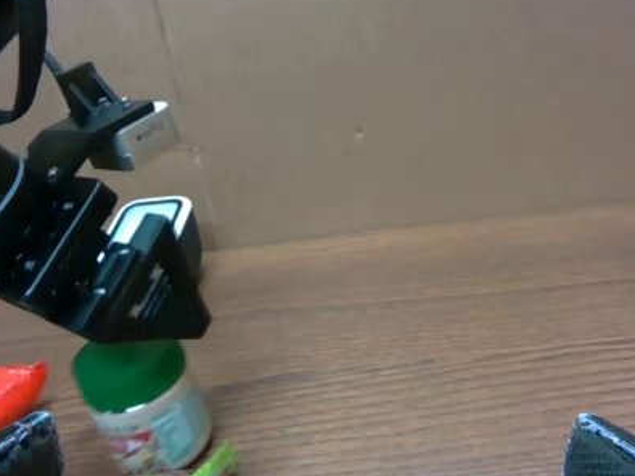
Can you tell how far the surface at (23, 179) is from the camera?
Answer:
About 23.2 centimetres
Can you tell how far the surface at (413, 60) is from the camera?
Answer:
About 56.1 centimetres
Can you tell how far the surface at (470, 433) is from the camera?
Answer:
About 32.6 centimetres
